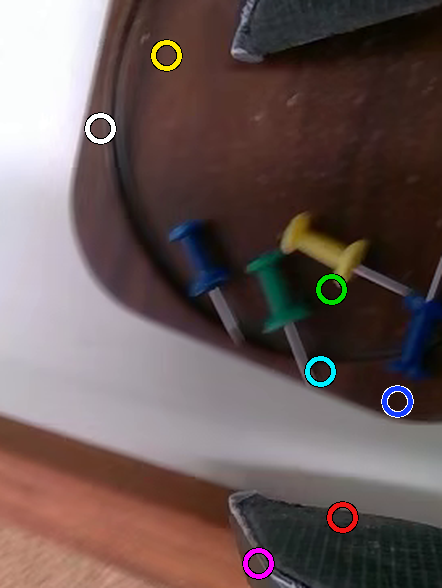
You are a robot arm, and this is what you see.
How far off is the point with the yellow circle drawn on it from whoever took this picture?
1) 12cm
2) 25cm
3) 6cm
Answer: 1)
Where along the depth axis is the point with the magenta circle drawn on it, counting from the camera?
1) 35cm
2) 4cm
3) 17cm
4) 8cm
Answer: 4)
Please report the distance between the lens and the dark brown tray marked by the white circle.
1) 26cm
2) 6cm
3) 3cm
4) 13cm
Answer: 4)
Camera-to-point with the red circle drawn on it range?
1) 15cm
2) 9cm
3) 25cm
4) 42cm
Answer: 2)
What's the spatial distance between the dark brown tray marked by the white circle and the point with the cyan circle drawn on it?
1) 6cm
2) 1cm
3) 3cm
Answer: 1)
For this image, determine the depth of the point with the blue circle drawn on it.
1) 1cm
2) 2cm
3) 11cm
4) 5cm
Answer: 3)
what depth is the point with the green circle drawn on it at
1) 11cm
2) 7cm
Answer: 1)
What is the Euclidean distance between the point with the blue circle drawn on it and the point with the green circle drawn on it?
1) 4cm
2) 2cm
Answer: 2)
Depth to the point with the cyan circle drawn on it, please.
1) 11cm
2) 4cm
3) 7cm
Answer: 1)
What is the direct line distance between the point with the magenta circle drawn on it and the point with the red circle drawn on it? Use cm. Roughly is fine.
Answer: 2cm.
